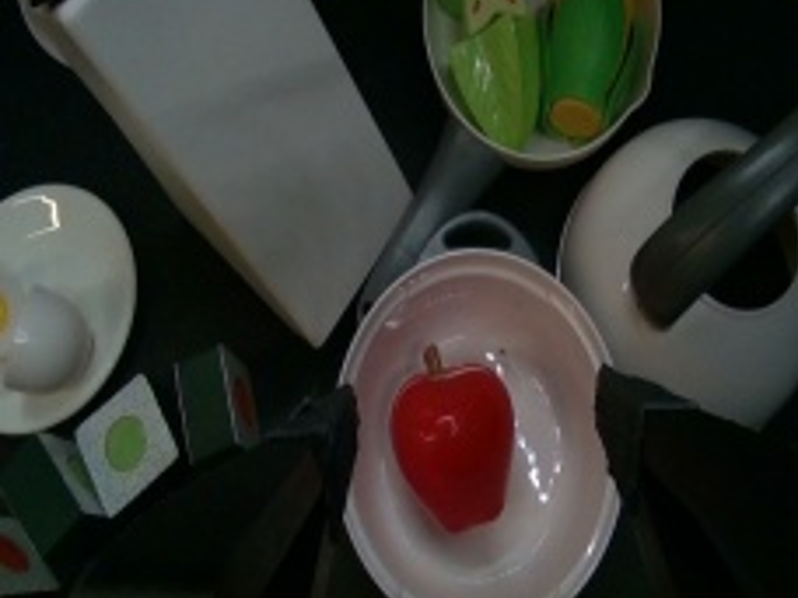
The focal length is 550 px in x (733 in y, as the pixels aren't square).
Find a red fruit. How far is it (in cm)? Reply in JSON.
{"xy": [453, 428], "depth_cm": 22.1}
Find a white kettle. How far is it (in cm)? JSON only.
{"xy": [698, 257], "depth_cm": 18.6}
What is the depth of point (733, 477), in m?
0.09
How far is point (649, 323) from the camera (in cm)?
22.6
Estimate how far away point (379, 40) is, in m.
0.33
